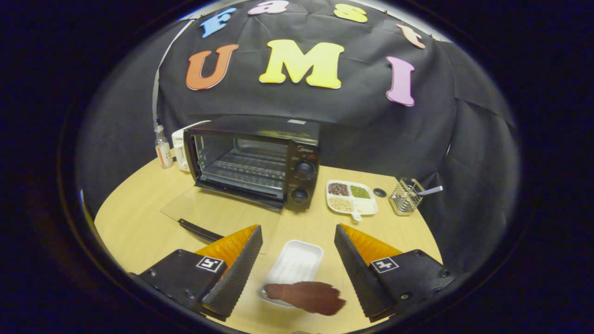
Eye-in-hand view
Who is nearer to the camera, the spot at pixel column 220, row 250 or the white tray seen at column 297, row 264?
A: the white tray seen at column 297, row 264 B: the spot at pixel column 220, row 250

B: the spot at pixel column 220, row 250

camera to the spot at pixel column 203, row 159 distance pls
A: 23 cm B: 37 cm

B: 37 cm

is the spot at pixel column 373, row 96 behind the spot at pixel column 367, row 215 depth-wise
A: Yes B: No

A: Yes

What depth does the camera see the spot at pixel column 260, row 71 at?
A: 75 cm B: 166 cm C: 112 cm D: 51 cm

D: 51 cm

From the viewpoint of this shot, is the spot at pixel column 286, row 113 under 90 cm away?
A: Yes B: No

A: Yes

If I'm looking through this camera, how far away is the spot at pixel column 422, row 175?
A: 68 cm B: 47 cm C: 98 cm D: 33 cm

A: 68 cm

